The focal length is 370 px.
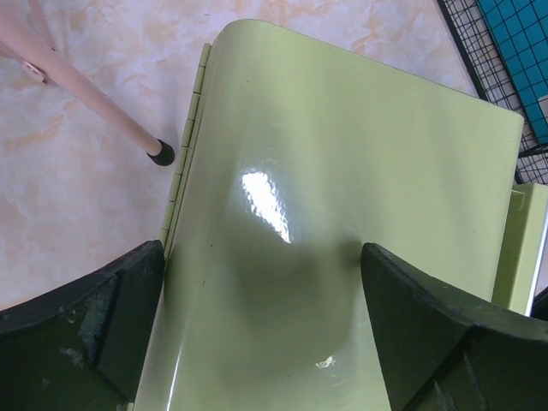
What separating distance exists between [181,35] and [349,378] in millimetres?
317

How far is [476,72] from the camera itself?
14.43 inches

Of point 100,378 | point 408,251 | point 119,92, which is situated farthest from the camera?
point 119,92

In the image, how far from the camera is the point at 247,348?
0.458 feet

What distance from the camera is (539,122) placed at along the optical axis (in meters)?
0.359

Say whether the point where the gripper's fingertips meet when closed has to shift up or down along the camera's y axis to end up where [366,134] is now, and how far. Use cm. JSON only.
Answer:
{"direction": "up", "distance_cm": 4.8}

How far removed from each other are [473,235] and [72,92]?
0.222 metres

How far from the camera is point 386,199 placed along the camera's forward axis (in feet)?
0.506

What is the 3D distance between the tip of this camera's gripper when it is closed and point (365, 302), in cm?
4.8

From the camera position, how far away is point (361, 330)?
0.153 m

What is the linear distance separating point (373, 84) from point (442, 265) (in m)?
0.083

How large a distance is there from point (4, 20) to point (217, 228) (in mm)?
128

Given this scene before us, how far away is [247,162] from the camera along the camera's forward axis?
139 mm

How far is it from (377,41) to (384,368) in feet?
1.063

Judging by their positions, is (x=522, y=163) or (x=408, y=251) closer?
(x=408, y=251)

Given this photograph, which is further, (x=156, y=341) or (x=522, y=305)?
(x=522, y=305)

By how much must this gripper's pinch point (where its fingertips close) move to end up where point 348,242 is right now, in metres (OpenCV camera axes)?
(0.035, -0.004, 0.001)

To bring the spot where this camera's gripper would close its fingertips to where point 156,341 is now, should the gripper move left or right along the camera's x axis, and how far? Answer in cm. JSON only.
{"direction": "left", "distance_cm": 3.9}

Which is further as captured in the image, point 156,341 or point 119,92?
point 119,92

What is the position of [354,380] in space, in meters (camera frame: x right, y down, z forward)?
(0.033, 0.072, 0.153)

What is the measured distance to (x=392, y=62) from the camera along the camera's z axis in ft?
1.177

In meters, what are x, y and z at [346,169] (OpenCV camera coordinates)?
(0.029, -0.014, 0.149)

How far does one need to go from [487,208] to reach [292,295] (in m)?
0.098

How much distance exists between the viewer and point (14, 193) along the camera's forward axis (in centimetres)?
31.7

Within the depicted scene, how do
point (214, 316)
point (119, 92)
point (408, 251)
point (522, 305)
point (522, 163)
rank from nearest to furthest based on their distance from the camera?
point (214, 316), point (408, 251), point (522, 305), point (119, 92), point (522, 163)

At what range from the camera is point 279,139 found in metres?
0.142

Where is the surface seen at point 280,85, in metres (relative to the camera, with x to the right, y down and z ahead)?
(0.002, -0.046, 0.142)
